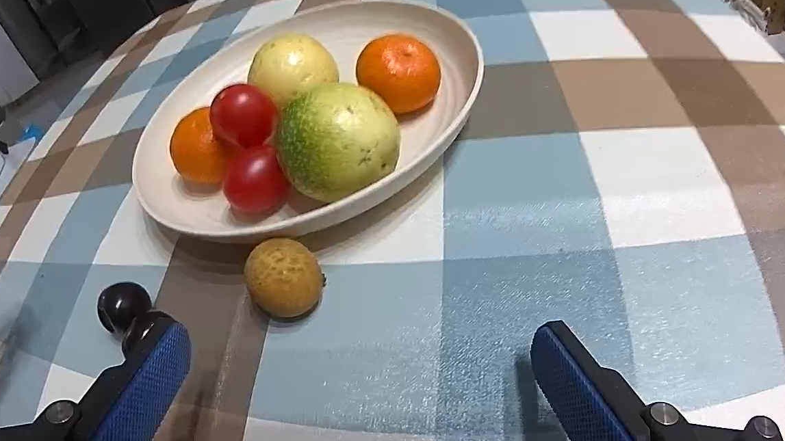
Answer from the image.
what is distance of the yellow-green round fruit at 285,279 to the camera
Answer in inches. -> 5.5 in
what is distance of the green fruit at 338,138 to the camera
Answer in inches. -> 5.7 in
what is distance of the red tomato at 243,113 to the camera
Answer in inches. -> 6.9 in
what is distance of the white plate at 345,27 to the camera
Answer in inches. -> 10.5 in
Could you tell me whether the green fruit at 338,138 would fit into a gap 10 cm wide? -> yes
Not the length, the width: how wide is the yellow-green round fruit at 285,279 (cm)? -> 2.6 cm
